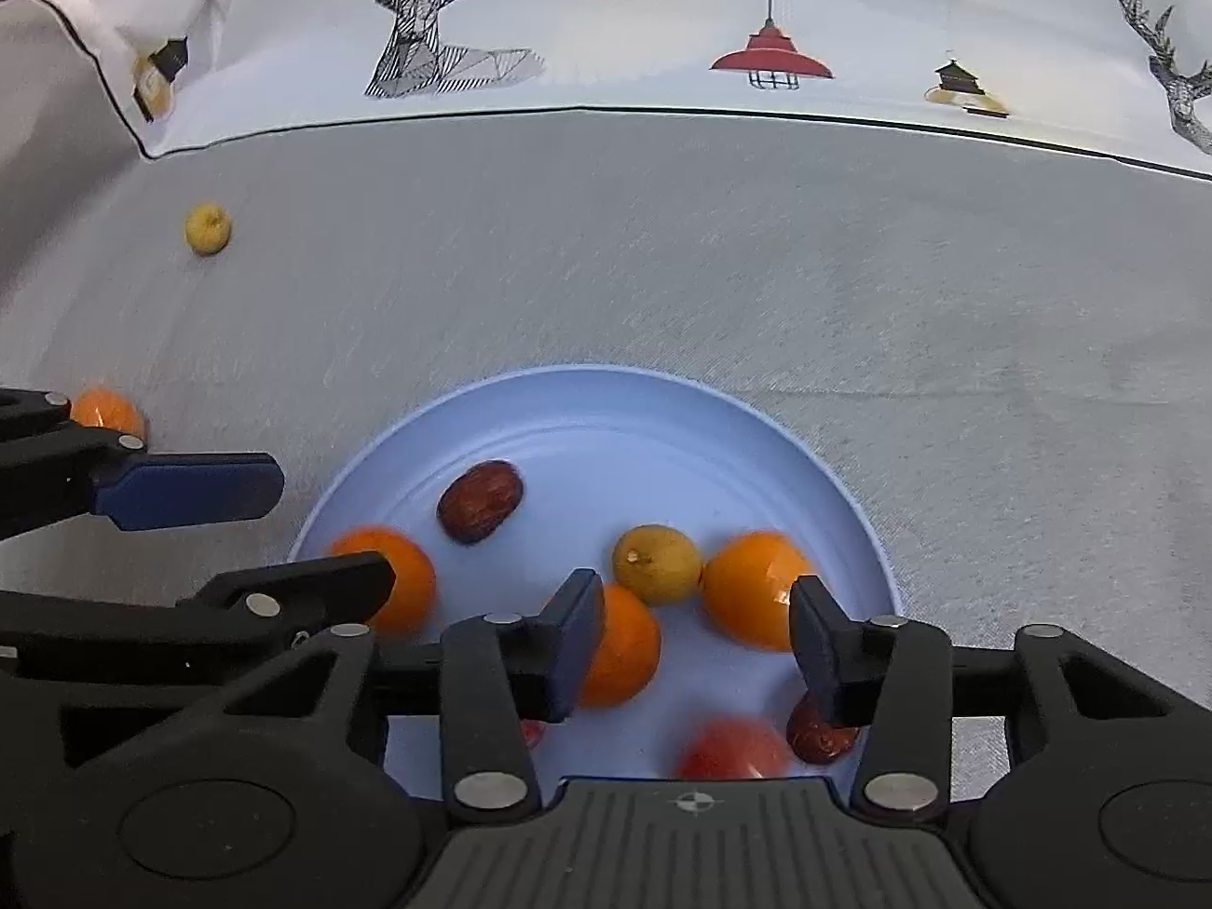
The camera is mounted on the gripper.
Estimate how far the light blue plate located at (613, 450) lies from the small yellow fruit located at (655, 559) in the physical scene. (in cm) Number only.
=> 5.7
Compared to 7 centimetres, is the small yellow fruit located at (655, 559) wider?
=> no
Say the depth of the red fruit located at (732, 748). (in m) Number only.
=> 0.185
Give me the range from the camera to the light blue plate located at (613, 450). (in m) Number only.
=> 0.256
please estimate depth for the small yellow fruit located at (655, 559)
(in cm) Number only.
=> 21.4
